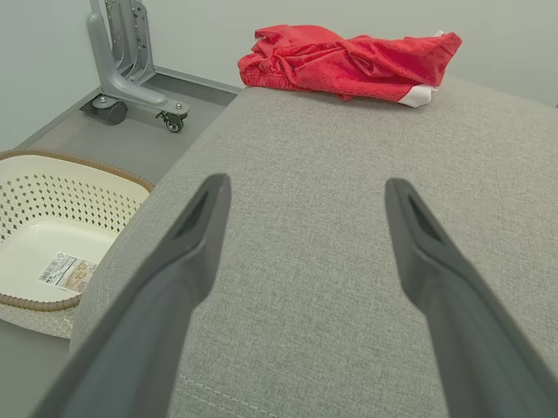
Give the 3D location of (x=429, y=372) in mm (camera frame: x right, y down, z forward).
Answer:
(95, 104, 251)

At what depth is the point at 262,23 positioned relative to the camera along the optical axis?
793 mm

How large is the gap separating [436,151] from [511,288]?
15.2cm

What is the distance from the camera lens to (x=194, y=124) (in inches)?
34.75

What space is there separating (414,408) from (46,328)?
0.44 meters

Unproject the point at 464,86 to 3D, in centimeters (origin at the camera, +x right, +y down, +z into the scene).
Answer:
(25.2, -16.6, 50.1)

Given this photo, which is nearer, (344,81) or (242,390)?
(242,390)

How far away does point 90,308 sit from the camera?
288mm

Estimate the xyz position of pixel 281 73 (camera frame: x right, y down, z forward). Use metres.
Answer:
(0.003, -0.161, 0.444)

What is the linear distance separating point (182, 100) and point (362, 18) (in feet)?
1.50

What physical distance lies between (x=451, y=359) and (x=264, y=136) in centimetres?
33.2

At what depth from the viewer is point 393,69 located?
0.39 m

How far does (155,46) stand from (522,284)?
0.90 metres

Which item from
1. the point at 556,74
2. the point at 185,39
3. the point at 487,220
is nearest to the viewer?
the point at 487,220

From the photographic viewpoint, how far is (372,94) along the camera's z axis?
40.9 cm

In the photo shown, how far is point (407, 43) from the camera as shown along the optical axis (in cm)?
38.4

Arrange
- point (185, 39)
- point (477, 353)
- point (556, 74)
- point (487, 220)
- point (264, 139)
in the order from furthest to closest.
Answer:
point (185, 39), point (556, 74), point (264, 139), point (487, 220), point (477, 353)

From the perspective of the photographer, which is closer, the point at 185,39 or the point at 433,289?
the point at 433,289

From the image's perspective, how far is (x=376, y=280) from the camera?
0.934ft

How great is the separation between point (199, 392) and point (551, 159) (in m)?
0.40

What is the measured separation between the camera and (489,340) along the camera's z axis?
0.07 m

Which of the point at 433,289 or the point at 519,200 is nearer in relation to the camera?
the point at 433,289

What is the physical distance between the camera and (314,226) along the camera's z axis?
310 millimetres
